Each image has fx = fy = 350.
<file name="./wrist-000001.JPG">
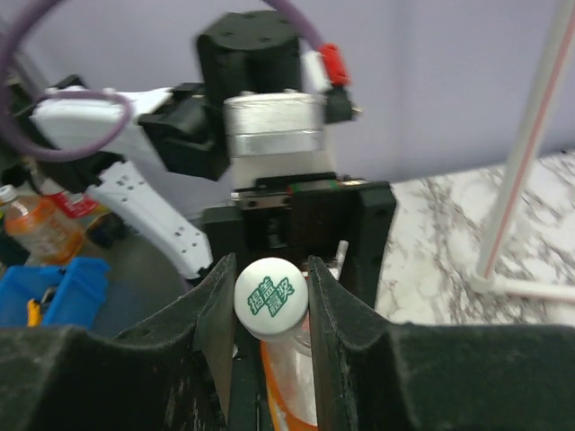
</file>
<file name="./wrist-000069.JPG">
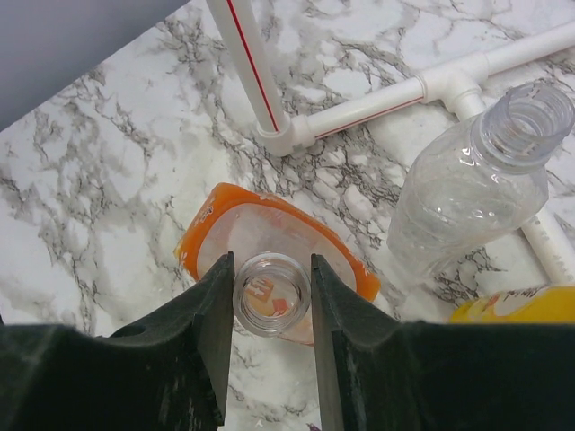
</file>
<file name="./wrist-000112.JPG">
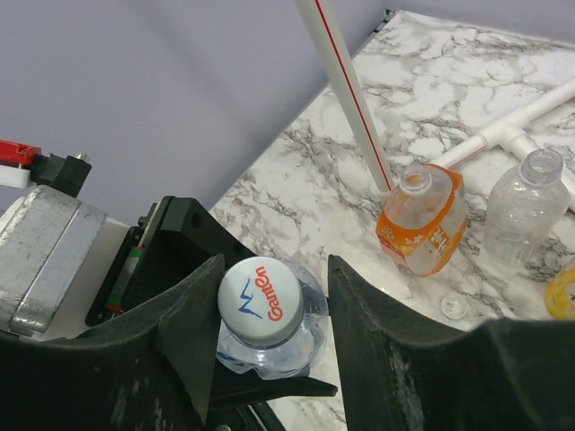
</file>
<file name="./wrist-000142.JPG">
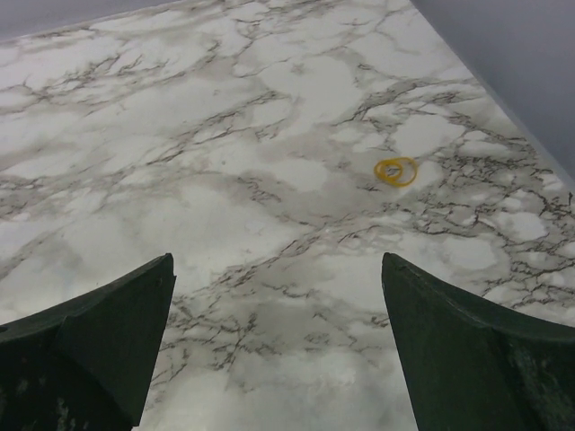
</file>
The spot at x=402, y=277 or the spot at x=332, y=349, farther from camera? the spot at x=332, y=349
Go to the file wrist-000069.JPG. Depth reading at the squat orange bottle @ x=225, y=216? 0.178 m
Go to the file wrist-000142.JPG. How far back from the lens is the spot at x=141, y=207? 0.257 m
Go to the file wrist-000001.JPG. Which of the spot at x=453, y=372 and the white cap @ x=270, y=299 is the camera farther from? the white cap @ x=270, y=299
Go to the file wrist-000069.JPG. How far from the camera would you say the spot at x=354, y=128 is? 0.376 m
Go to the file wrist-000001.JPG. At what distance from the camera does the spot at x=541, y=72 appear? 0.304 m
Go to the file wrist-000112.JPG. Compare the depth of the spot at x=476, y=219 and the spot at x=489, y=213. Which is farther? the spot at x=476, y=219
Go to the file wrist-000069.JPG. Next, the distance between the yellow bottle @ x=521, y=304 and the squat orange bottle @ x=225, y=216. 0.162 m
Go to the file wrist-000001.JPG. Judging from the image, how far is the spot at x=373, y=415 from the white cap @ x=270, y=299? 0.086 m
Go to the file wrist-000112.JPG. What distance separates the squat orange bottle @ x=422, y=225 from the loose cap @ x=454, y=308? 0.156 m
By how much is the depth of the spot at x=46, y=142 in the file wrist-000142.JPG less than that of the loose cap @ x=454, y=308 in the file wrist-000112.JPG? 0.152 m
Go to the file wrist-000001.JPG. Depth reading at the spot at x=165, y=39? 0.574 m
